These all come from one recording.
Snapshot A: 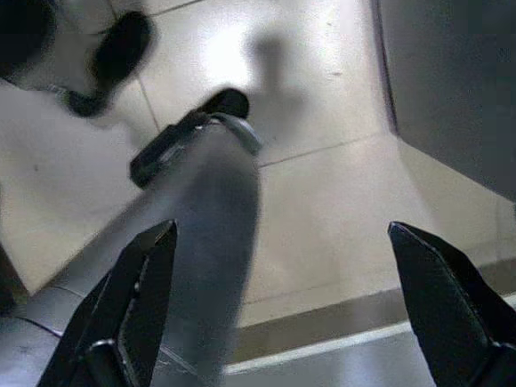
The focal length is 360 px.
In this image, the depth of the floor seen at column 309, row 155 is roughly 651 mm.
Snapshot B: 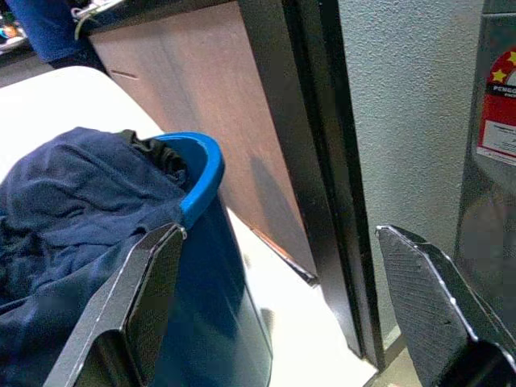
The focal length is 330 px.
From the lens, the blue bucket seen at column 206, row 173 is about 322 mm away.
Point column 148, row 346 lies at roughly 77 mm from the camera.
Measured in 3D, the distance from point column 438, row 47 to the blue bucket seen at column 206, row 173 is 363 mm.
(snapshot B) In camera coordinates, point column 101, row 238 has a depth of 290 mm.
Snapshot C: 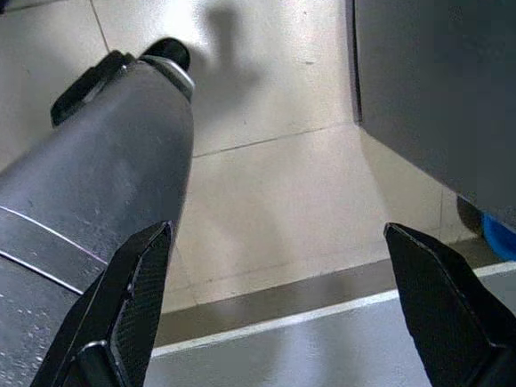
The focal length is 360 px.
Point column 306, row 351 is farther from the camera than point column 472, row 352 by 633 mm.
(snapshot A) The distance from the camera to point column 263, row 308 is 765 mm.
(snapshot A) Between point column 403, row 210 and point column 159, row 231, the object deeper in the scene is point column 403, row 210.
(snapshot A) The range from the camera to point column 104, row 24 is 573 mm.
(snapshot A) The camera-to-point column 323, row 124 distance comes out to 628 mm.
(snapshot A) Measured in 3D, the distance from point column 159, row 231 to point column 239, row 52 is 547 mm.
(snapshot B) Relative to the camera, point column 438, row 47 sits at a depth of 441 mm.
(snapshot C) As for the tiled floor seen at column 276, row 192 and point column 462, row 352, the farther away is the tiled floor seen at column 276, row 192.
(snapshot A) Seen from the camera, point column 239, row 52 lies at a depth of 588 mm.
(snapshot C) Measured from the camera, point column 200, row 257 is 768 mm away.
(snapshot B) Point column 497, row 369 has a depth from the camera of 64 mm.
